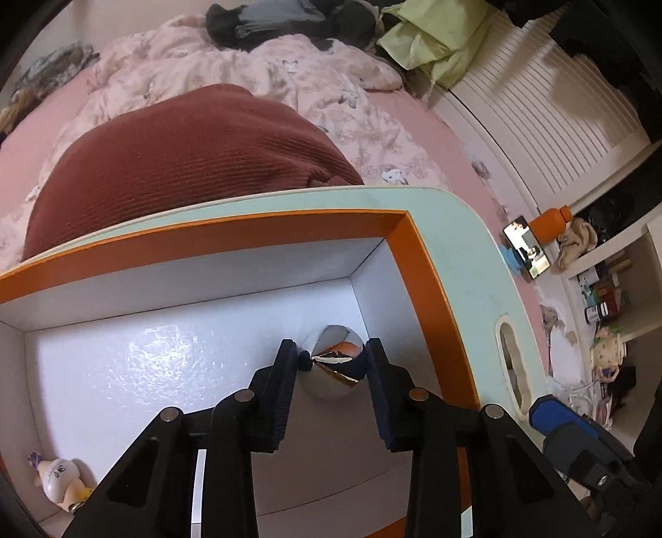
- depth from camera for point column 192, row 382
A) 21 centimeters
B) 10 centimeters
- B) 10 centimeters
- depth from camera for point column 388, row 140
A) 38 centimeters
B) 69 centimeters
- A) 38 centimeters
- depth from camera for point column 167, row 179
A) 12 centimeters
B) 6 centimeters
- A) 12 centimeters
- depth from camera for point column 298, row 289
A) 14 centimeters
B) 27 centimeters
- A) 14 centimeters
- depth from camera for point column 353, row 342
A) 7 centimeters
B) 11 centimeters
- B) 11 centimeters
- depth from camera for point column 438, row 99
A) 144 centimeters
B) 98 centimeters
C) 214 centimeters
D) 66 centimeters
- D) 66 centimeters
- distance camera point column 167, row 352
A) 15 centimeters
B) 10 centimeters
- B) 10 centimeters
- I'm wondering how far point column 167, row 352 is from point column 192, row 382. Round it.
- 2 centimeters
